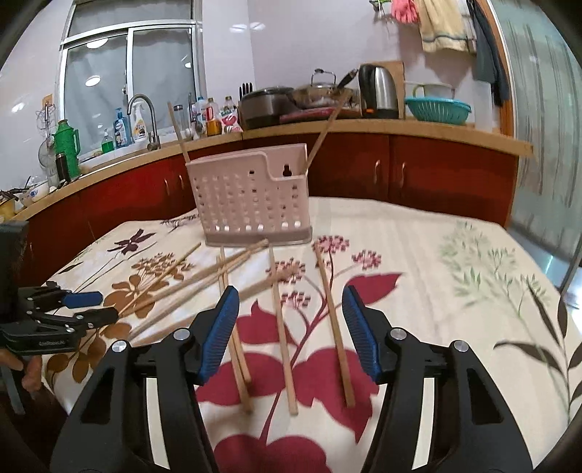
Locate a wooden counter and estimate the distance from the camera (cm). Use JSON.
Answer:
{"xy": [436, 131], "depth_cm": 43.7}

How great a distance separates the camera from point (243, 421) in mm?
121

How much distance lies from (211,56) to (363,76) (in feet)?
4.22

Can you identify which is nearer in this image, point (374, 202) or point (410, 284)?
point (410, 284)

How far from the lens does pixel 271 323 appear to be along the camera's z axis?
0.706 feet

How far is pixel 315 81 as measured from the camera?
79.7 cm

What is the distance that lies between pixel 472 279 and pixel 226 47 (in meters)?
1.98

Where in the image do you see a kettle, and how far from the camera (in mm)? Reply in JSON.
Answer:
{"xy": [376, 91], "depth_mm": 636}

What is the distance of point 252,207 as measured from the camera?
0.33 m

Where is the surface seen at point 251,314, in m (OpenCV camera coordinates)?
(-0.043, 0.086, 0.228)

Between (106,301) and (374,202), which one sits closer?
(106,301)

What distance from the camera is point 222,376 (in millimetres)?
160

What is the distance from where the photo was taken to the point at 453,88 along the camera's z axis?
2.230 feet

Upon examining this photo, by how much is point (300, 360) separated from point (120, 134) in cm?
149.4

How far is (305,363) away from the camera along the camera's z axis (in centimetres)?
17.0

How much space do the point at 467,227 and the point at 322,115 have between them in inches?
27.98

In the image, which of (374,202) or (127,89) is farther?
(127,89)

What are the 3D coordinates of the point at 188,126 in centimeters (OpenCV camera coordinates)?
(-67.4, -70.7, 124.0)

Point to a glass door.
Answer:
(538, 145)

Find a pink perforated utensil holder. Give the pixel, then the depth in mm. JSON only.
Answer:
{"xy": [252, 205], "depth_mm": 327}

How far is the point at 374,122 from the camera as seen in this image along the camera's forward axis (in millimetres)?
552
